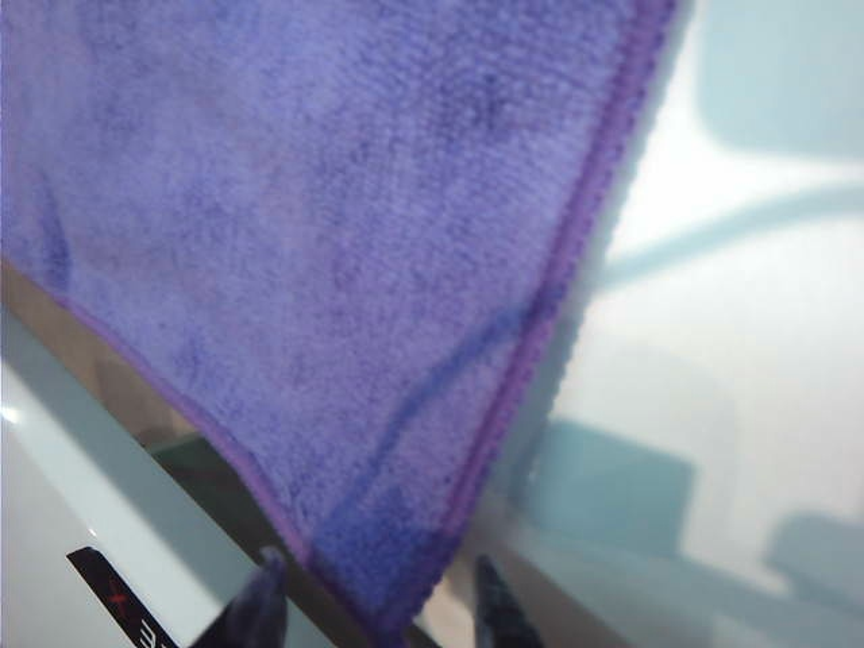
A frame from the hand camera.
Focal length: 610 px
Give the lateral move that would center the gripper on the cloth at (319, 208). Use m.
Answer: Left: 0.014 metres.
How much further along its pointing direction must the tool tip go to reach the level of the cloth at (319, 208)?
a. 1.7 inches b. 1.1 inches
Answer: a
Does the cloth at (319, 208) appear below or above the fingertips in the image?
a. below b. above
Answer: b
